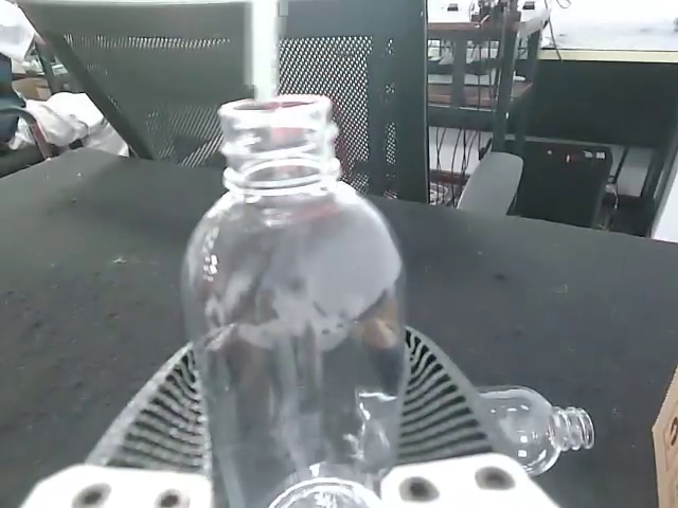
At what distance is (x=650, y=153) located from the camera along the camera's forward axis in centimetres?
159.2

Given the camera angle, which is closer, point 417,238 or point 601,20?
point 417,238

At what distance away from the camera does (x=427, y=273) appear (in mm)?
344

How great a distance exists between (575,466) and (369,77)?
0.403m

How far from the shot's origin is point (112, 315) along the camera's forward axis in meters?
0.334

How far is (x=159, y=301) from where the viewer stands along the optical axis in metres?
0.342

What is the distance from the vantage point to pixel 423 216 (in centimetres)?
40.8

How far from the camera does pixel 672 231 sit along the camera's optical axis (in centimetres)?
159.8

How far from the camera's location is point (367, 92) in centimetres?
51.1

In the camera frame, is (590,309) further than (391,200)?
No

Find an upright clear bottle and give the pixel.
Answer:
(298, 307)

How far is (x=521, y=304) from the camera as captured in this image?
1.022 feet

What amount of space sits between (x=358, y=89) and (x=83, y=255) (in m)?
0.314

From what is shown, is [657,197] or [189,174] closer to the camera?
[189,174]

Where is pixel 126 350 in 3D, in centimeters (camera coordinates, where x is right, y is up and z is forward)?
(-13.1, -6.4, 30.5)

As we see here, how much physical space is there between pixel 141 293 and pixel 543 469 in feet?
0.913

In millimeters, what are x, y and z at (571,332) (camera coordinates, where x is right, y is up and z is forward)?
(142, -50, 289)

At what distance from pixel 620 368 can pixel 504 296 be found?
7.8 cm
